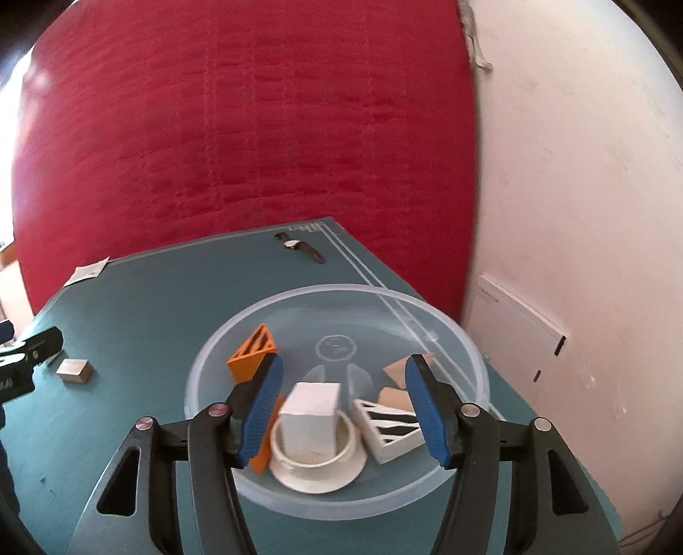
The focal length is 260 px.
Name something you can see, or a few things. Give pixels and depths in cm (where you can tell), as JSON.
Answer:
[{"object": "white cube", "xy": [311, 410], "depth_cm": 13.7}, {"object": "white striped triangle", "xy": [388, 429], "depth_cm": 13.9}, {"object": "clear plastic bowl", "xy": [448, 329]}]

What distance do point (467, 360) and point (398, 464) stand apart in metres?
0.10

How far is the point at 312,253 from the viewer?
17.18 inches

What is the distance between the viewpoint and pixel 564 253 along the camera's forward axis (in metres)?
0.49

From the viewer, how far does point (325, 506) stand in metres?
0.09

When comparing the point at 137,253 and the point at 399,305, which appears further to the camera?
the point at 137,253

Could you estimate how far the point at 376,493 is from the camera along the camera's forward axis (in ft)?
0.41

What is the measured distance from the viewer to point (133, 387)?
0.618 feet

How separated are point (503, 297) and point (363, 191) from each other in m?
0.54

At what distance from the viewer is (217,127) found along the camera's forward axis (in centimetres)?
49.2

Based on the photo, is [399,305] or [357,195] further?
[357,195]

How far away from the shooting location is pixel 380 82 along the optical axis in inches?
20.89

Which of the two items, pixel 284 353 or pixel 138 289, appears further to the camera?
pixel 138 289

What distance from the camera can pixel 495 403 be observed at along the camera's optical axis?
0.18m

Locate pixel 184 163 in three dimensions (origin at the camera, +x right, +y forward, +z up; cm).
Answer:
(-38.7, 50.7, 31.0)

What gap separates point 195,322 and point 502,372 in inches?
34.97

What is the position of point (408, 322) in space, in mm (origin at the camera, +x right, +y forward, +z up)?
(65, 256, -32)

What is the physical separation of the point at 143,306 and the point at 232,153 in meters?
0.42
